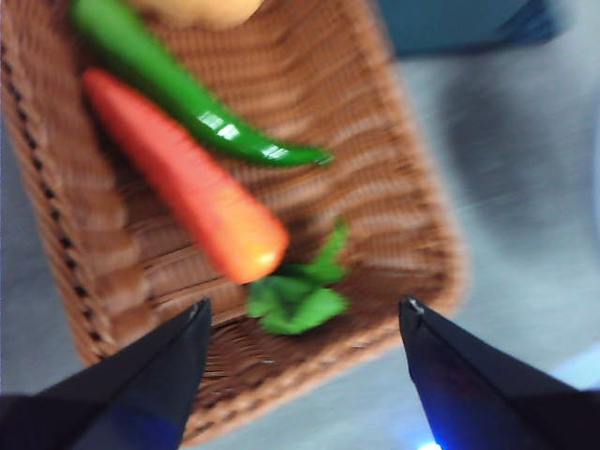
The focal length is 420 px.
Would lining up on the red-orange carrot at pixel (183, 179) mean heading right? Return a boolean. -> False
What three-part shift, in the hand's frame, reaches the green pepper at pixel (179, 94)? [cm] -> Left by 6.9 cm, up by 5.7 cm, forward by 12.7 cm.
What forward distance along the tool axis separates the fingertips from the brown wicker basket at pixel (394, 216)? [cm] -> ~12.9 cm.
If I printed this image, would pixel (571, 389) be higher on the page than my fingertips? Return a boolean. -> False.
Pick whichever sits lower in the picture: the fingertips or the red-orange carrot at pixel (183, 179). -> The fingertips.
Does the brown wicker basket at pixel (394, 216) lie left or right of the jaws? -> Right.
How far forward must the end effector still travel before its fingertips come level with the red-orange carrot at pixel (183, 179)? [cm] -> ~9.8 cm.
